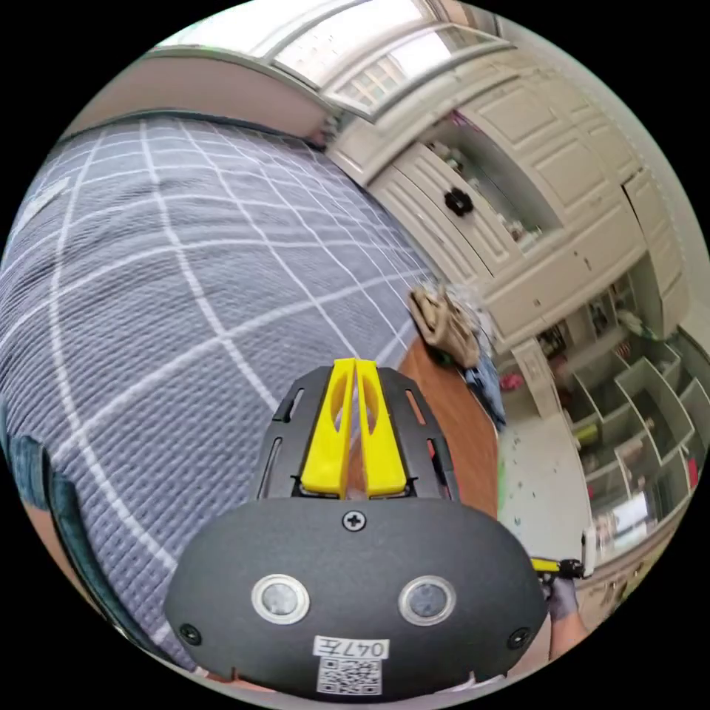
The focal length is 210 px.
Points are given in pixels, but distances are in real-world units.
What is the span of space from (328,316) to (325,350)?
5.56 inches

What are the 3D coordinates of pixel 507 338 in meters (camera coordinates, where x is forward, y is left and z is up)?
(2.052, -1.761, 0.277)

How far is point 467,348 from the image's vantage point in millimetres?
1226

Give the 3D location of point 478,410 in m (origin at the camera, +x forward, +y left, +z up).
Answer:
(1.181, -0.776, -0.311)

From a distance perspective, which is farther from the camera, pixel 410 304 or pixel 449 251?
pixel 449 251

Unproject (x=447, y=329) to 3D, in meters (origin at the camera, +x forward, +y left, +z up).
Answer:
(0.974, -0.449, 0.162)

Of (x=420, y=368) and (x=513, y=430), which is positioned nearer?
(x=420, y=368)

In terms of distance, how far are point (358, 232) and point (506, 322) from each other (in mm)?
1887

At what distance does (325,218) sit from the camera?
997mm

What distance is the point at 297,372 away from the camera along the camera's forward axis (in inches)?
18.09

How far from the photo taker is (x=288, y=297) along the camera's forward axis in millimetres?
553

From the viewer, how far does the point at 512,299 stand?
5.980 feet

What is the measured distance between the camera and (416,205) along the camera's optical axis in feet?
5.804

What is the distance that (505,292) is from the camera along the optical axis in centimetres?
182.1

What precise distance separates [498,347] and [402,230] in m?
1.729

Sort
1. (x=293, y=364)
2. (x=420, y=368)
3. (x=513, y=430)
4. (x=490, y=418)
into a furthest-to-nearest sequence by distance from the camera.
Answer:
(x=513, y=430)
(x=490, y=418)
(x=420, y=368)
(x=293, y=364)

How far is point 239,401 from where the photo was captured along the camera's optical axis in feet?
1.109

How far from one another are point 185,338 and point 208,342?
49 mm

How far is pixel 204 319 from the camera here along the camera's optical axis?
356 millimetres

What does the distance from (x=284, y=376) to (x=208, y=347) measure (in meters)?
0.167

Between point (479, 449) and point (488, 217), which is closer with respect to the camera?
point (479, 449)

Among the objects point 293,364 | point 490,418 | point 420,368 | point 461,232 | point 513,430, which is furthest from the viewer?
point 513,430

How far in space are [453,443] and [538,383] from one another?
2302mm
